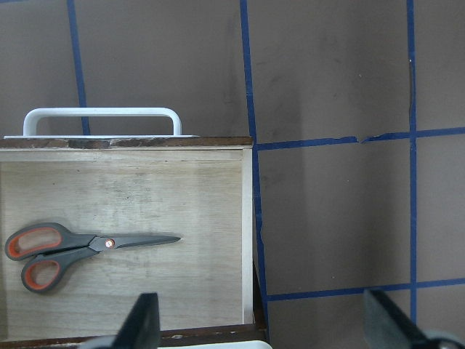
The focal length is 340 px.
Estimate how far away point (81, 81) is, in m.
0.488
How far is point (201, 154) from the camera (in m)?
0.356
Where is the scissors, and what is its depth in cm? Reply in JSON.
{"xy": [55, 247], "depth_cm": 38.2}
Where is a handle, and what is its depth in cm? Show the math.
Location: (42, 238)
Edge pixels: (45, 222), (51, 251)
Apparent size = √((51 - 45)² + (251 - 222)²) = 30 px
Actual size ≈ 3.3 cm
Depth = focal length · actual size / apparent size = 340 · 3.3 / 30 = 37.4 cm
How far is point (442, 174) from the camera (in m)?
0.513
